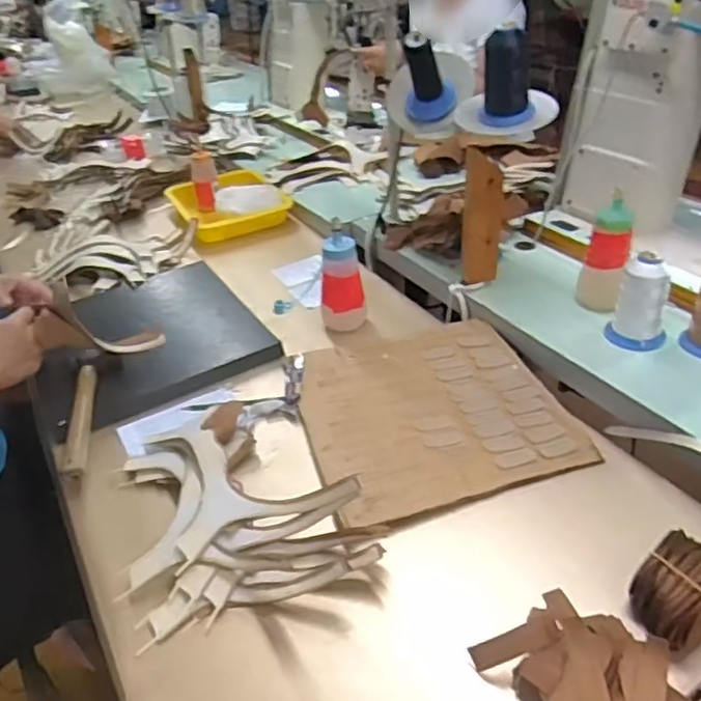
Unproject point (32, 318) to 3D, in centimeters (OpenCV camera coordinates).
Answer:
(-38.2, -3.8, 78.6)

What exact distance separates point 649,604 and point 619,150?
687 mm

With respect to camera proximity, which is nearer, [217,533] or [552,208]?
[217,533]

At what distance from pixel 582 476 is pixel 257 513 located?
327 millimetres

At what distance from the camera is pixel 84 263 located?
104.8 centimetres

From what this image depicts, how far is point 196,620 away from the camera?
0.551m

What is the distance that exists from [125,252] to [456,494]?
0.705 m

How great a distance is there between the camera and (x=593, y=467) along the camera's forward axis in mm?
670

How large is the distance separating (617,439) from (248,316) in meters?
0.505

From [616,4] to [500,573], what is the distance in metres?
0.790

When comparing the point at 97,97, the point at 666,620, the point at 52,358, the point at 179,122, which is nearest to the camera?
the point at 666,620

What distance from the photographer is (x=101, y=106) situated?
2090 mm

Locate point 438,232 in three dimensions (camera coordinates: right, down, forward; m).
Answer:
(0.130, -0.175, 0.972)

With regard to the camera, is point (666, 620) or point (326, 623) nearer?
point (666, 620)

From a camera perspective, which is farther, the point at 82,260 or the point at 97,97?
the point at 97,97

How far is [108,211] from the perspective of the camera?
48.54 inches

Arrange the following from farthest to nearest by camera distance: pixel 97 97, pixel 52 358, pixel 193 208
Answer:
pixel 97 97, pixel 193 208, pixel 52 358

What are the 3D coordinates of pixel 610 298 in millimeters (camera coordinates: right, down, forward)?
(317, -64, 799)

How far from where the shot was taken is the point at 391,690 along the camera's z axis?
501 mm

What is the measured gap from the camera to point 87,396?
0.777 metres

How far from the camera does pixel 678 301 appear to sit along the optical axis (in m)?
0.840

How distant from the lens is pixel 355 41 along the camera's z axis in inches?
56.83

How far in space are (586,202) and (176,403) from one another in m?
0.695
